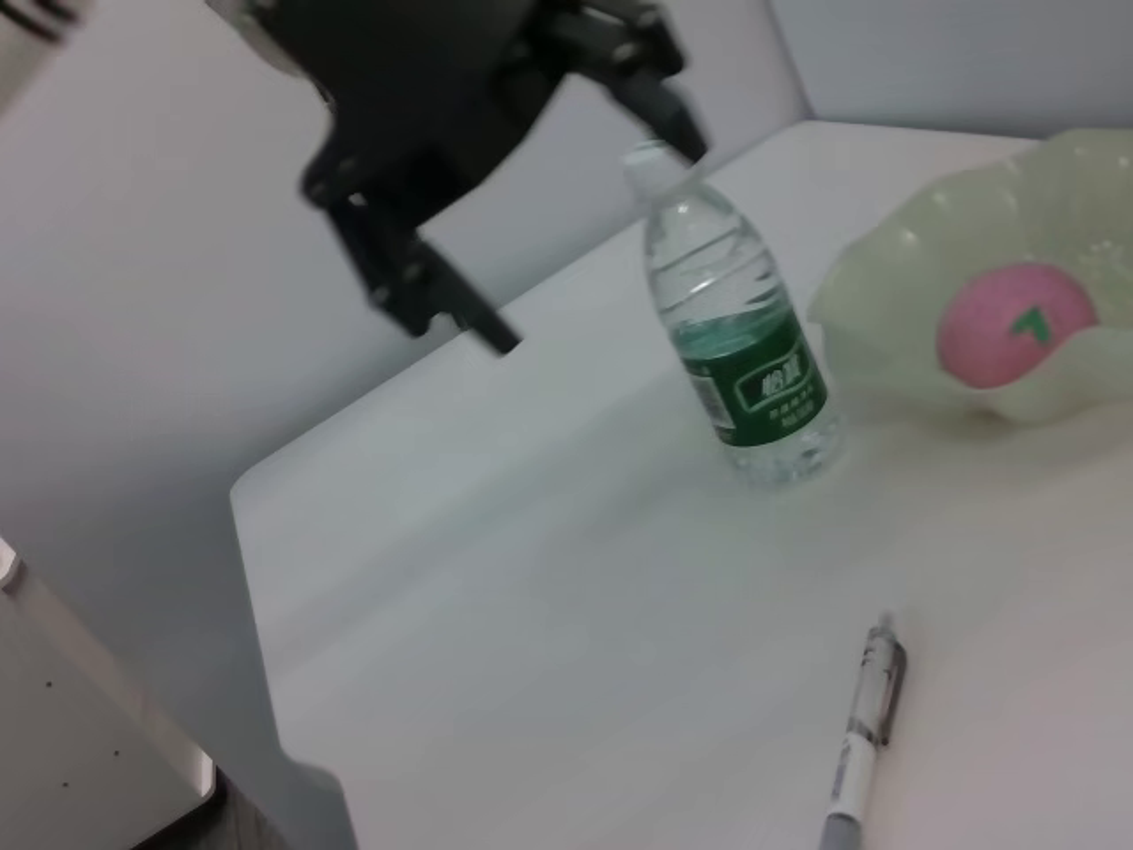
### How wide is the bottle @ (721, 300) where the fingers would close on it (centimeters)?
5.6 centimeters

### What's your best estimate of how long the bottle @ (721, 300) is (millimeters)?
177 millimeters

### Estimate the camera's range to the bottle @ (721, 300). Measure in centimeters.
48.6 centimeters

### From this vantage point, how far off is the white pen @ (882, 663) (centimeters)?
40.1 centimeters

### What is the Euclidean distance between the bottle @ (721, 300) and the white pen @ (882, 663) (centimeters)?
17.5 centimeters

